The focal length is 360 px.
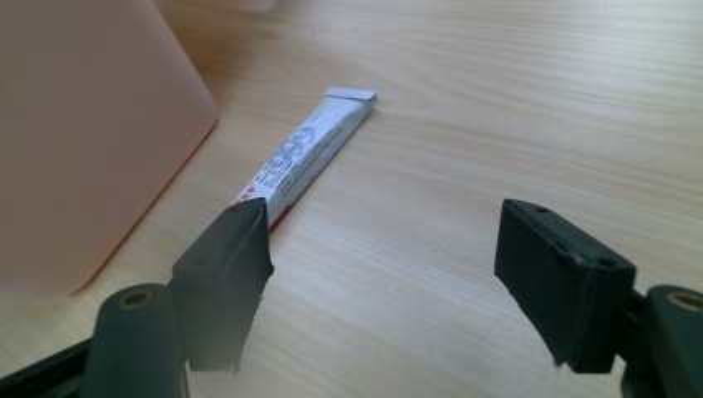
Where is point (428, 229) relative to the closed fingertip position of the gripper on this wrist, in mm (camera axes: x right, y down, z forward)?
(28, 6, 59)

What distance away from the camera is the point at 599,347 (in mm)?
70

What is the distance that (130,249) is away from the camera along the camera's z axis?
0.20 meters

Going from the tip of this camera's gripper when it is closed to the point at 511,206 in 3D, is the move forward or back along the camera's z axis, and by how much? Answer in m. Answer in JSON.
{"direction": "back", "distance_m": 0.020}

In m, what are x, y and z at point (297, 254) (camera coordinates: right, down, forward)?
(-0.026, 0.027, 0.177)

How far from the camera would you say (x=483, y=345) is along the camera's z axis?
0.471 feet

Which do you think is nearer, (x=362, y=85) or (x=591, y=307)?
(x=591, y=307)

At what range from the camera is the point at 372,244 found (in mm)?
173

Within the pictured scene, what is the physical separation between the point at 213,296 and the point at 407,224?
0.395 ft

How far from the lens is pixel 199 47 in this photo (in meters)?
0.27

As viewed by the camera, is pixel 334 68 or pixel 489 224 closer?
pixel 489 224

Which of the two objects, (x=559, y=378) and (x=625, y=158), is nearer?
(x=559, y=378)

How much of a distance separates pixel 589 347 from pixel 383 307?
0.311 ft

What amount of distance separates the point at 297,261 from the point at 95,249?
4.21 inches

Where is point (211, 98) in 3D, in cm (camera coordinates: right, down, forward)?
(-8.8, -6.4, 22.8)

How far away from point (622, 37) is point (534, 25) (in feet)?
0.16

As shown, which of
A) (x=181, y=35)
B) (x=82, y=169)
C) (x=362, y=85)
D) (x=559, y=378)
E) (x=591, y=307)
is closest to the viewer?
(x=591, y=307)

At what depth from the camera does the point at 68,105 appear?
15.2 cm

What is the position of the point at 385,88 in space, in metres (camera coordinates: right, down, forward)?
(0.022, -0.068, 0.221)

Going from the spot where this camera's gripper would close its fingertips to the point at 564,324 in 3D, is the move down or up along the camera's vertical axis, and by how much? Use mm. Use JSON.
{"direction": "down", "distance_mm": 17}

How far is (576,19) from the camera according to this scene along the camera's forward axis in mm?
220

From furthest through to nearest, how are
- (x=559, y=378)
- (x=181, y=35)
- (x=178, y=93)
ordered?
1. (x=181, y=35)
2. (x=178, y=93)
3. (x=559, y=378)

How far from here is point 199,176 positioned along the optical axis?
0.698ft

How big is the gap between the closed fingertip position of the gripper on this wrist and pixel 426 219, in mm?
68

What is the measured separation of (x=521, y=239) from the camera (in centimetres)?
8.7

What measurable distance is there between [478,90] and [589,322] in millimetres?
166

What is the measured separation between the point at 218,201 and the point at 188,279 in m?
0.14
